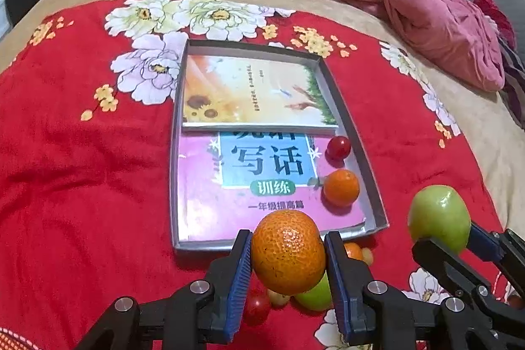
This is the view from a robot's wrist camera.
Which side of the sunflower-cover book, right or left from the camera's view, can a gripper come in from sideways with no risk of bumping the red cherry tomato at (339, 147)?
Left
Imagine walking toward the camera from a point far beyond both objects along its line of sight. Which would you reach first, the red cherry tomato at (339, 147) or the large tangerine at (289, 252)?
The red cherry tomato
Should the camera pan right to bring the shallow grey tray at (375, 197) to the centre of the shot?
Yes
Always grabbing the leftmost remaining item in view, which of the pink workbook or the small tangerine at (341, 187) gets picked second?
The small tangerine
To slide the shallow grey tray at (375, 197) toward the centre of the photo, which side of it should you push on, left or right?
Right
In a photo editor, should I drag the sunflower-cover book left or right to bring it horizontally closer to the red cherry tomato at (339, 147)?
Right
